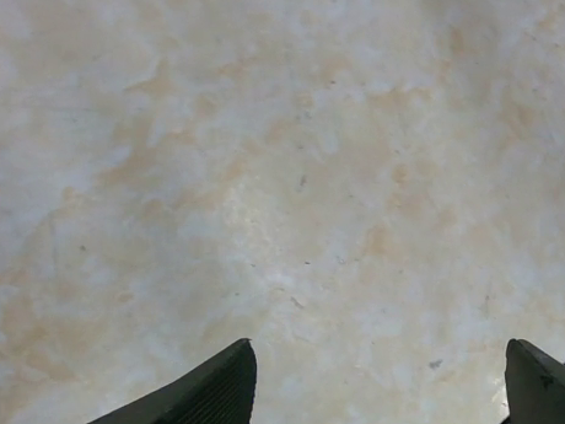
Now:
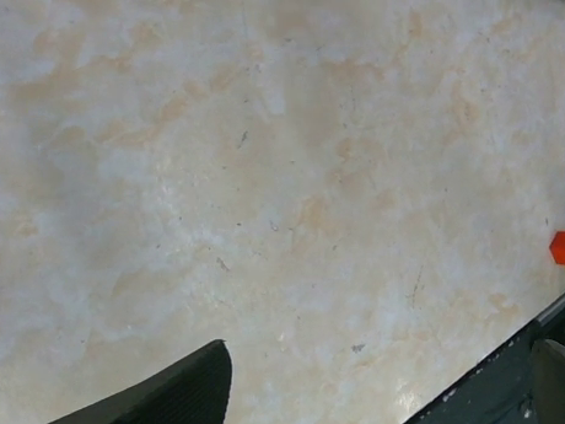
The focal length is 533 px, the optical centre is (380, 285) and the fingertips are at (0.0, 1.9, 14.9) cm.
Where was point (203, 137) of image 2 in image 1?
[266, 188]
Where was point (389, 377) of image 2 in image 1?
[470, 390]
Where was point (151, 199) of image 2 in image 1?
[226, 252]
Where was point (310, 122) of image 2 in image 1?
[363, 155]
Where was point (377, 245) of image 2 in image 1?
[443, 262]
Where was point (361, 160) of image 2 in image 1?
[417, 182]
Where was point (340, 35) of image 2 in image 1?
[382, 66]
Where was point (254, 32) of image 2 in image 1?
[301, 82]
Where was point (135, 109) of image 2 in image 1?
[202, 174]
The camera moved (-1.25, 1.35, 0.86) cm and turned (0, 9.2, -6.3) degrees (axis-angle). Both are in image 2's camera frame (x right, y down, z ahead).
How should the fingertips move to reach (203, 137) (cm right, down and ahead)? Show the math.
In image 1: (266, 188)
Lens distortion: small
Corrected for the turn = (266, 188) rotated by (0, -9.2, 6.3) degrees = (185, 166)
Parallax in y = 166 − 137 = 29 px
Pixels from centre = 166 − 285 = -119 px
Depth = (focal length × move down − pixels from centre × move ahead) ÷ parallax = (533 × 1.35 − (-119) × 0.86) ÷ 29 = (719.55 − (-102.34)) ÷ 29 = 821.89 ÷ 29 = 28.3 cm
Right of the camera = (x − centre x) × depth ÷ focal length = (203 − 380) × 28.3 ÷ 533 = -9.4 cm
Down from the camera = (y − centre y) × depth ÷ focal length = (137 − 285) × 28.3 ÷ 533 = -7.9 cm
From the fingertips = (right, down, depth) − fingertips = (-9.4, -7.9, 28.3) − (0.0, 1.9, 14.9) = (-9.4, -9.8, 13.4) cm
Is that point where the fingertips would close? no
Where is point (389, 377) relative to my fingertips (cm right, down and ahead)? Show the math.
In image 1: (470, 390)
Lens distortion: small
Corrected for the turn = (470, 390) rotated by (0, -9.2, 6.3) degrees = (372, 393)
Parallax in x = 372 − 389 = -17 px
Pixels from centre = 372 − 380 = -8 px
Depth = (focal length × move right − pixels from centre × move ahead) ÷ parallax = (533 × (-1.25) − (-8) × 0.86) ÷ (-17) = (-666.25 − (-6.88)) ÷ (-17) = -659.37 ÷ (-17) = 38.8 cm
Right of the camera = (x − centre x) × depth ÷ focal length = (389 − 380) × 38.8 ÷ 533 = 0.7 cm
Down from the camera = (y − centre y) × depth ÷ focal length = (377 − 285) × 38.8 ÷ 533 = 6.7 cm
From the fingertips = (right, down, depth) − fingertips = (0.7, 6.7, 38.8) − (0.0, 1.9, 14.9) = (0.7, 4.8, 23.9) cm
Is that point where the fingertips would close? no
